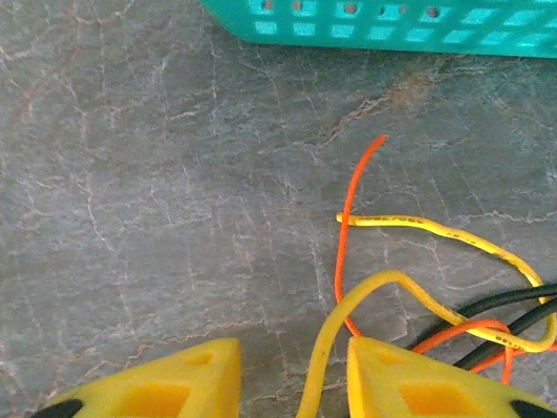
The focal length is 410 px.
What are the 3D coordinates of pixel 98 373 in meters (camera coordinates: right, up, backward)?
(-0.051, -0.047, -0.119)

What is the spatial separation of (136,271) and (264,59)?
78 millimetres

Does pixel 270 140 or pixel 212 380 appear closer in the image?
pixel 212 380

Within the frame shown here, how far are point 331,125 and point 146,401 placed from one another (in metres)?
0.091

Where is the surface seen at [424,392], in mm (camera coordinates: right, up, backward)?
(25, -32, -70)

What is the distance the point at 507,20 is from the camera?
0.320ft

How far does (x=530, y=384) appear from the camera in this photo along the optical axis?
0.113m

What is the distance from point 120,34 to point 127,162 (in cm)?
4.5

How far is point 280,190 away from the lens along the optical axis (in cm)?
12.6

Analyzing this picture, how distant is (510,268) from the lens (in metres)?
0.119

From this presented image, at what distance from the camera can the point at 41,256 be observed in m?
0.125

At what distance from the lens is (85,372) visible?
0.119 meters

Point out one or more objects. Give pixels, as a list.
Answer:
- yellow cable (447,231)
- orange cable (347,206)

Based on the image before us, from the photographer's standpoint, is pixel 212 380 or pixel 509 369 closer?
pixel 212 380

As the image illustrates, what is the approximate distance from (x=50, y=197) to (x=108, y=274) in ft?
0.100

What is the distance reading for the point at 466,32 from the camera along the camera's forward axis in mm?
106

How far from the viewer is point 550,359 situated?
11.4 centimetres

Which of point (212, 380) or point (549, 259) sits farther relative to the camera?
point (549, 259)
